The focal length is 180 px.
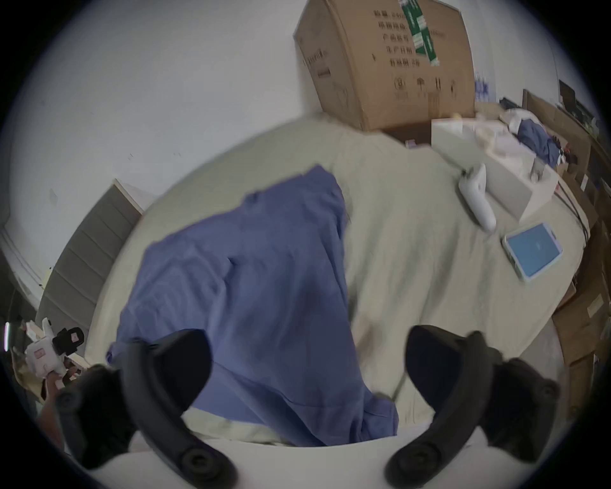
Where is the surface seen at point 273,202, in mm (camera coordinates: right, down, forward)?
(-58, -78, 329)

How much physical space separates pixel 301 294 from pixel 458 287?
0.614ft

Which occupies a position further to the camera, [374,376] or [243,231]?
[243,231]

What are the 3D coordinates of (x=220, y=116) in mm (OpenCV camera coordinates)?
(-489, -735, 797)

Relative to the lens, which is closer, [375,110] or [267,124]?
[375,110]

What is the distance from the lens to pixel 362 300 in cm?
19.2

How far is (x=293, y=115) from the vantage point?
87.6 cm

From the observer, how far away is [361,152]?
386 mm

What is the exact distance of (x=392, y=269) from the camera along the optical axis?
201mm

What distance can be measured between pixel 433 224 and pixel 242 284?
287mm

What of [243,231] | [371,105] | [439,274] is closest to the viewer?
[439,274]

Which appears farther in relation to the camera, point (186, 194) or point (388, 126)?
point (186, 194)

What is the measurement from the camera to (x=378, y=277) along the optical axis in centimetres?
20.1

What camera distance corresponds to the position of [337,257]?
0.227m

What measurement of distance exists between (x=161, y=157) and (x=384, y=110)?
1.279 metres

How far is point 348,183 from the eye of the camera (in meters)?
0.323

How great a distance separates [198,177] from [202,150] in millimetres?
297

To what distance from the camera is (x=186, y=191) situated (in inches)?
27.59

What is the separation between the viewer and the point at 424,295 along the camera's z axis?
0.168 metres

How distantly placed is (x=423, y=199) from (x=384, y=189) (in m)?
0.070

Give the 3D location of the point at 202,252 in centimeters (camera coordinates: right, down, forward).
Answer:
(-20.7, 1.5, 32.7)

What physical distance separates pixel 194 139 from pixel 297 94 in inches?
26.20

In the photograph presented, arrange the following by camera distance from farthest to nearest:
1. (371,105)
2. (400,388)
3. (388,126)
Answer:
1. (388,126)
2. (371,105)
3. (400,388)
